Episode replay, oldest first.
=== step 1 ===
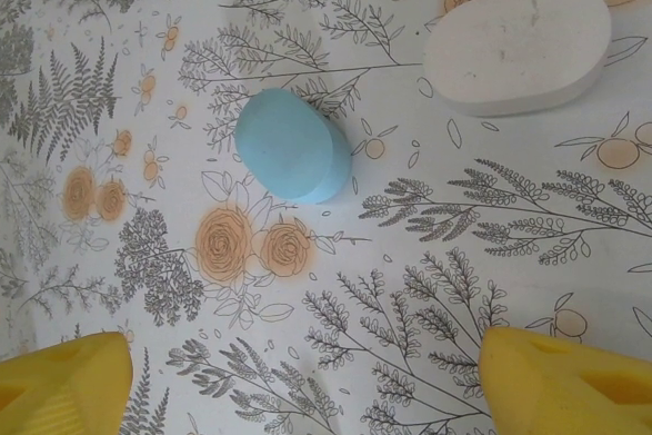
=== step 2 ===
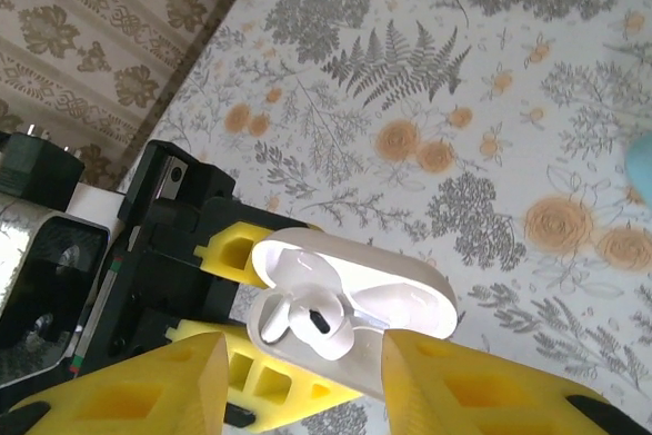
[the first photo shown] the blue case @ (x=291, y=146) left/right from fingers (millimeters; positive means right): -4
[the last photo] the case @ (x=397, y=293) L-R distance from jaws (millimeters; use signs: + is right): 26
